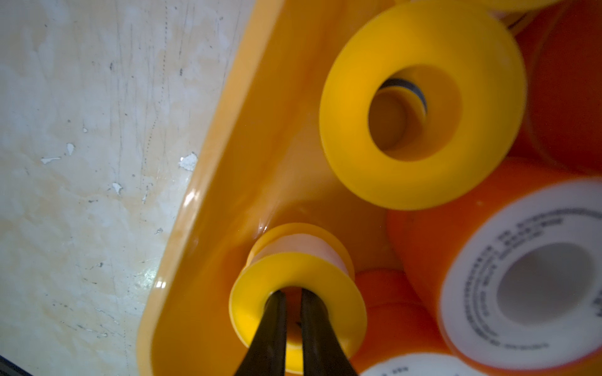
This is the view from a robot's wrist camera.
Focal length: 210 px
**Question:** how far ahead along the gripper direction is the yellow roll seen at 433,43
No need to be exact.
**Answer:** It's 1cm.

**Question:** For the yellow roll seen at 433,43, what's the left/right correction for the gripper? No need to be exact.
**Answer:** I'd say 4cm right.

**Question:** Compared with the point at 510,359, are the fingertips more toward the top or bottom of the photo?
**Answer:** The fingertips are closer to the top edge than the point at 510,359.

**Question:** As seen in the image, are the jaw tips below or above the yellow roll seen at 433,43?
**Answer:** The jaw tips appear below the yellow roll seen at 433,43 in the image.

